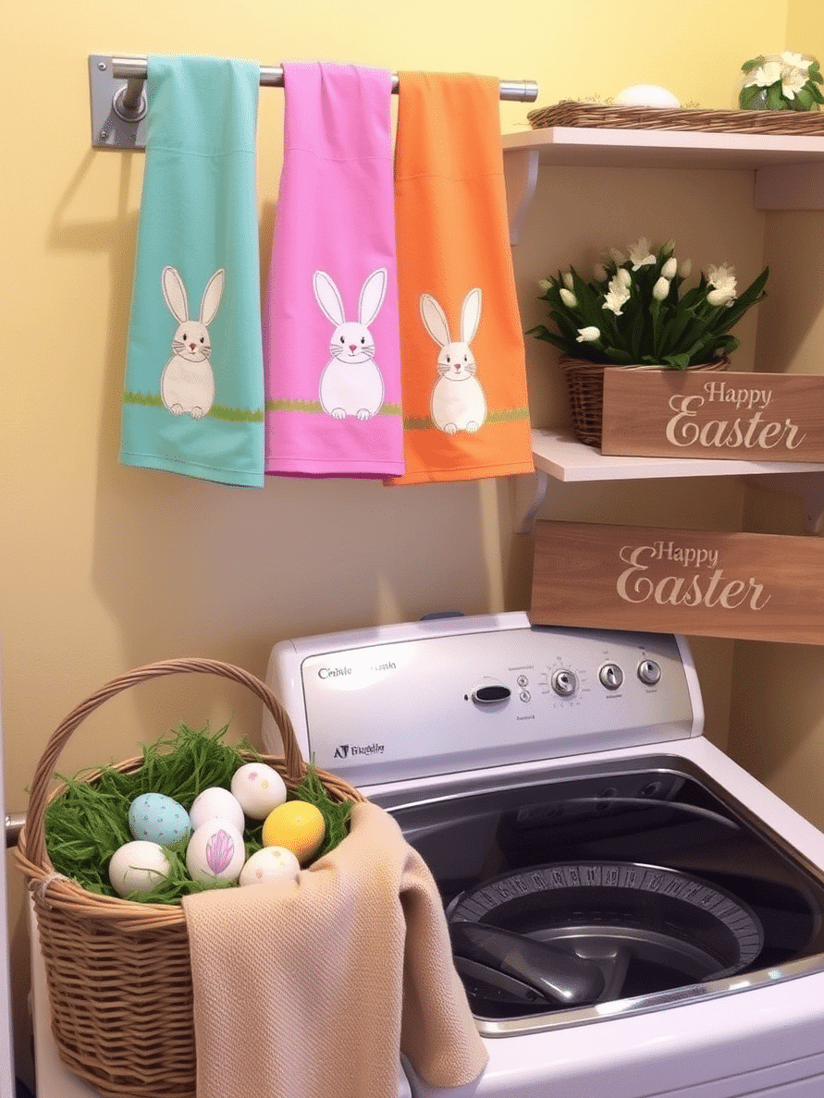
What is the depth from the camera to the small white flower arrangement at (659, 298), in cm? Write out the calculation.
Edge pixels: (540, 282), (755, 304)
Real size across the line of sight ≈ 27.2 cm
Size in pixels = sqrt((755 - 540)^2 + (304 - 282)^2) = 216 px
Focal length ≈ 1150 px
Distance from the camera = focal length * real size / size in pixels = 1150 * 27.2 / 216 = 144.8 cm
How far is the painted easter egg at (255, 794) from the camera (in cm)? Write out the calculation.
Edge pixels: (242, 765), (270, 812)
Real size across the line of sight ≈ 5.2 cm
Size in pixels = sqrt((270 - 242)^2 + (812 - 765)^2) = 55 px
Distance from the camera = focal length * real size / size in pixels = 1150 * 5.2 / 55 = 108.7 cm
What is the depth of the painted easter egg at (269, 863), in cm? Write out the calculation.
Edge pixels: (239, 874), (300, 867)
Real size across the line of sight ≈ 5.2 cm
Size in pixels = sqrt((300 - 239)^2 + (874 - 867)^2) = 61 px
Distance from the camera = focal length * real size / size in pixels = 1150 * 5.2 / 61 = 98.0 cm
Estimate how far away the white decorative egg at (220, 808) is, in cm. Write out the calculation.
Edge pixels: (189, 815), (244, 815)
Real size across the line of sight ≈ 5.0 cm
Size in pixels = 244 - 189 = 55 px
Distance from the camera = focal length * real size / size in pixels = 1150 * 5.0 / 55 = 104.5 cm
